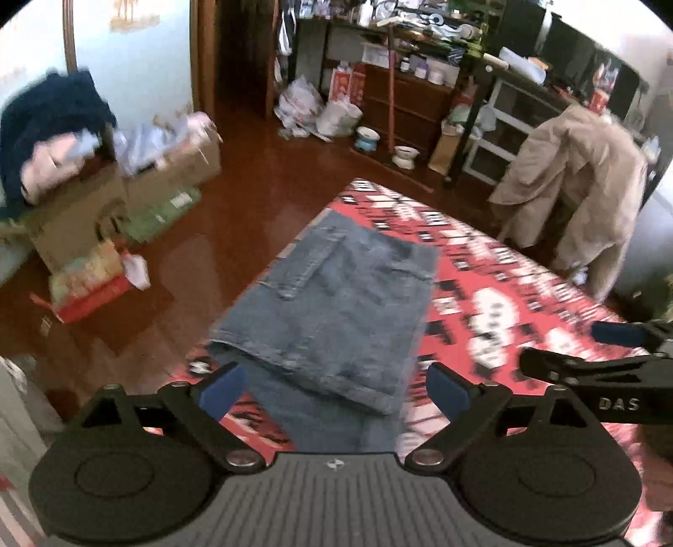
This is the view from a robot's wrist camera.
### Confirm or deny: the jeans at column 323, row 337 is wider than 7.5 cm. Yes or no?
Yes

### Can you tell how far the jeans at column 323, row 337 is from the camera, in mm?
284 mm

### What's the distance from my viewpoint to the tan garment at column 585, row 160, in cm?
69.8 cm

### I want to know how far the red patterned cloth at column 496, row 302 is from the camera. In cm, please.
37.6 cm

